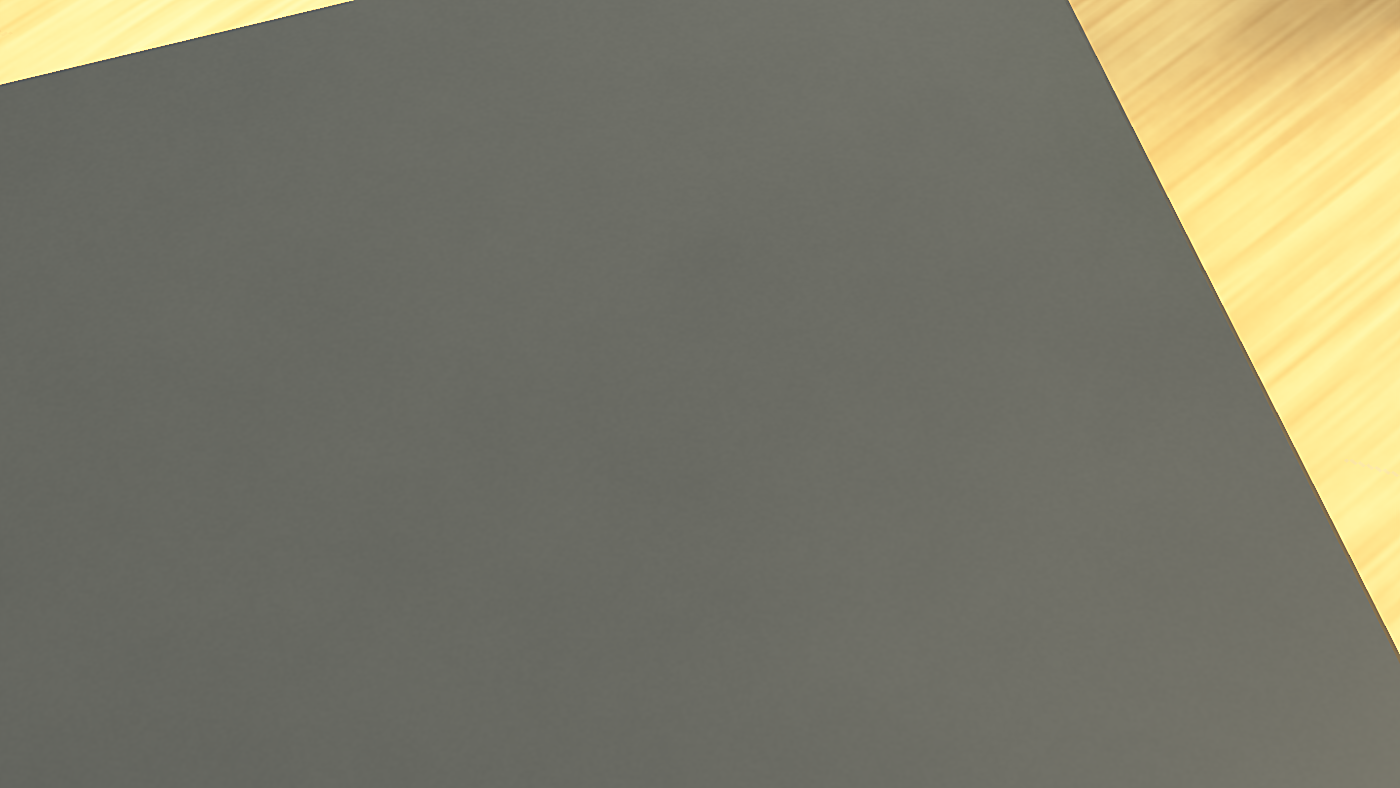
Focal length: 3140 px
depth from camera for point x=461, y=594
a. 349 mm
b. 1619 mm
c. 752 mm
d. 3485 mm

a

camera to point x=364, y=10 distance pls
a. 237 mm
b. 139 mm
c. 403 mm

c

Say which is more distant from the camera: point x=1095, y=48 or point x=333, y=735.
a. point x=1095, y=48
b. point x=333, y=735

a

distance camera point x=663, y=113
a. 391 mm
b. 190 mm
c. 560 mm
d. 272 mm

a

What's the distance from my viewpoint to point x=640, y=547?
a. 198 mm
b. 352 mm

b

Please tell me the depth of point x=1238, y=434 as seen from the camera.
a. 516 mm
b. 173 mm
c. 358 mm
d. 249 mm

c

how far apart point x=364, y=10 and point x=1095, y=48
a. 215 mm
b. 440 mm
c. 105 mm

c

